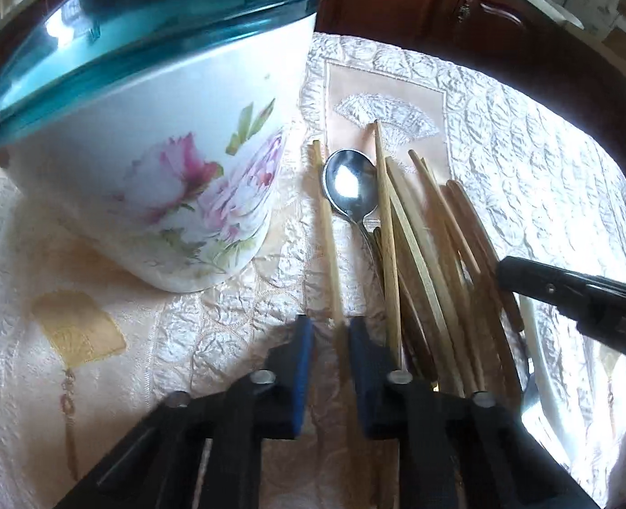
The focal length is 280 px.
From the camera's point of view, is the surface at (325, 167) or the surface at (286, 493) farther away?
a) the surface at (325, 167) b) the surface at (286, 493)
a)
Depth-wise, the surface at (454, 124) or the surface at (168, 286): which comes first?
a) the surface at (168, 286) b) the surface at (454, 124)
a)
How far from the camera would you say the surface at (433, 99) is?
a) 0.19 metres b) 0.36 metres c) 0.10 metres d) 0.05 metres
a)
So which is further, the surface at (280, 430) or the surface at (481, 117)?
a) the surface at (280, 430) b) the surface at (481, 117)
b)
